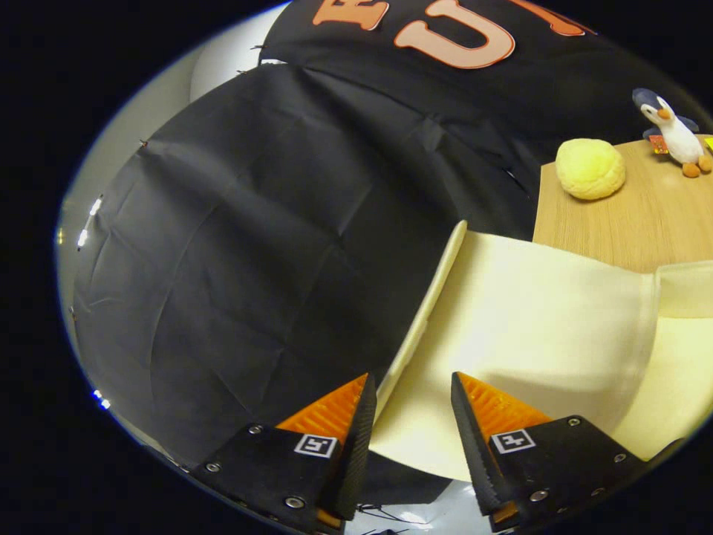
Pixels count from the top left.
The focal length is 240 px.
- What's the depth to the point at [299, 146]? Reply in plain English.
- The point at [299, 146] appears at a camera distance of 67.0 cm.
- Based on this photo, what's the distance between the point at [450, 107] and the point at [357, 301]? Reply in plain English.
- The 3D distance between the point at [450, 107] and the point at [357, 301] comes to 80.7 cm.
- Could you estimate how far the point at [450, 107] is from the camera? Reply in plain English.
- The picture puts the point at [450, 107] at a depth of 62.3 cm.
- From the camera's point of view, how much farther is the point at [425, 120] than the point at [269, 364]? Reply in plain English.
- The distance from the camera to the point at [425, 120] exceeds that to the point at [269, 364] by 9.4 cm.
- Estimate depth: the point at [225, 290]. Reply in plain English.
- The estimated depth of the point at [225, 290] from the camera is 59.7 cm.
